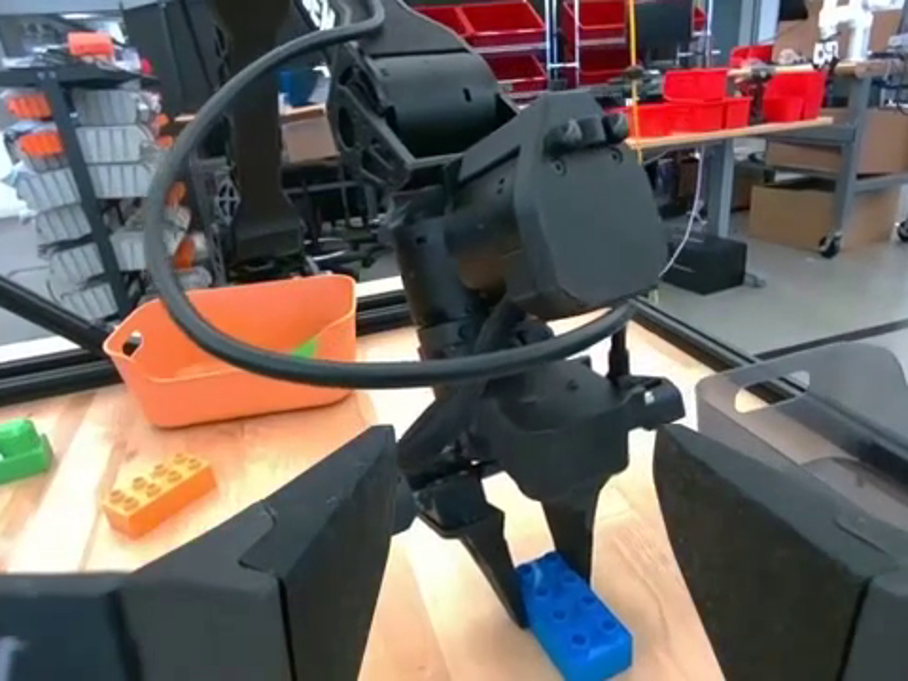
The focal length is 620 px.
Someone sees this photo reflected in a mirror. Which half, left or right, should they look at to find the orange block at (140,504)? right
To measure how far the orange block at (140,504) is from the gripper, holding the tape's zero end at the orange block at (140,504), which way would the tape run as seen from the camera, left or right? right
